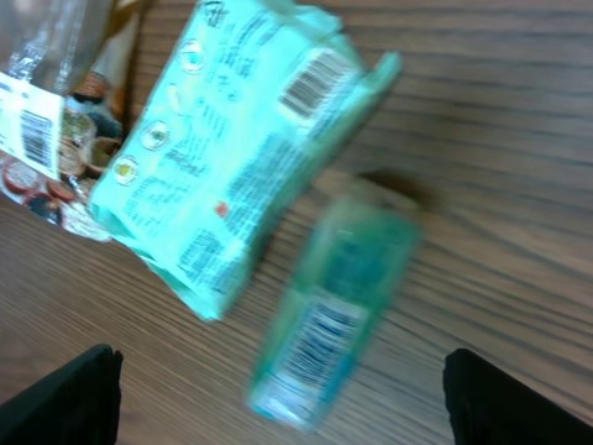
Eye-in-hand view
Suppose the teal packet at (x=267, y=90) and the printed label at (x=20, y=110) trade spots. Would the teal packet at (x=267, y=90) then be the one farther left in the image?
Yes.
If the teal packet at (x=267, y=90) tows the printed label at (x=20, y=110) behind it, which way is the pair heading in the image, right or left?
Right.
